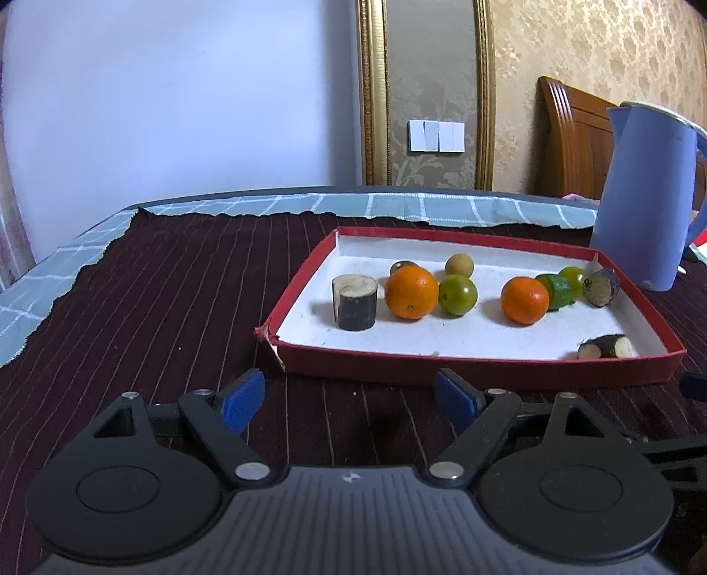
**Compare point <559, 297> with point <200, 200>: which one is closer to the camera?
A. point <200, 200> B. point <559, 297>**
B. point <559, 297>

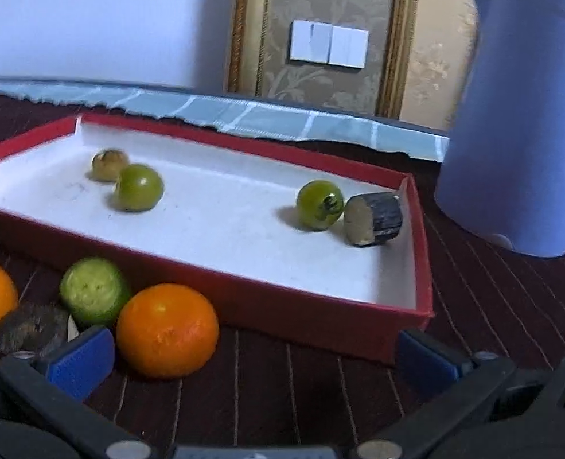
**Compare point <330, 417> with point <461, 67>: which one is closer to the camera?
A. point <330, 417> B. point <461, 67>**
A. point <330, 417>

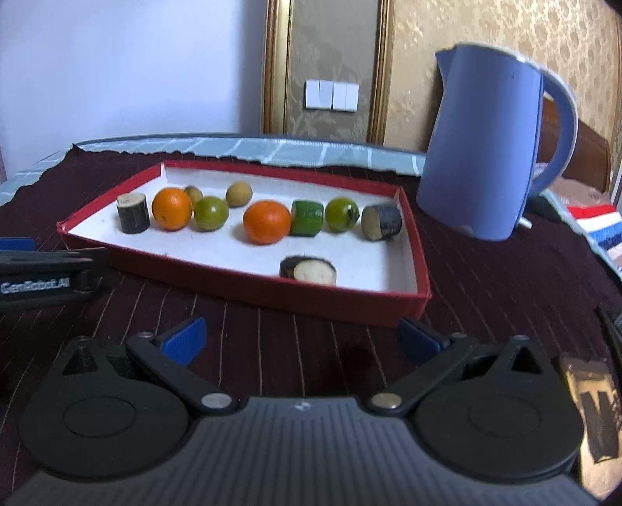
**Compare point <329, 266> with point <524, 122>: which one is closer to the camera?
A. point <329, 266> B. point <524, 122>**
A. point <329, 266>

